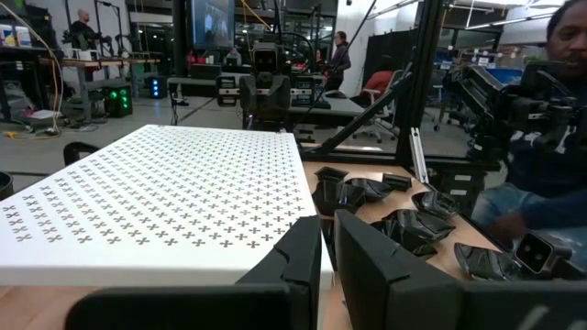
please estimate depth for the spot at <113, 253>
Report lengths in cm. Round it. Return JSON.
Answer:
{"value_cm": 16}
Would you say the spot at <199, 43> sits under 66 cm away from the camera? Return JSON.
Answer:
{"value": false}
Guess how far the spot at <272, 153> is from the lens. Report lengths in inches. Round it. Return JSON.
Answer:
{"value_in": 15}
